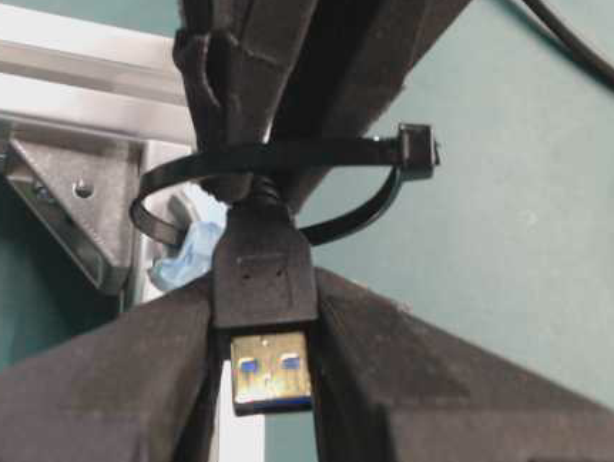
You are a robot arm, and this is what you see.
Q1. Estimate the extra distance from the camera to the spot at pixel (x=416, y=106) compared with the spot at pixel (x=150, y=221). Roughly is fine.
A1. That's about 10 cm.

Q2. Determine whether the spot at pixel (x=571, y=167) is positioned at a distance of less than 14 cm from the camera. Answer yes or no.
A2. no

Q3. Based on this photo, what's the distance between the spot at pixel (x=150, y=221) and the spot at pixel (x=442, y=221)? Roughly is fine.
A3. I'd say 11 cm.

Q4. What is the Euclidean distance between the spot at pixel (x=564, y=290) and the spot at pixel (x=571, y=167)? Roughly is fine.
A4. Somewhere around 4 cm.

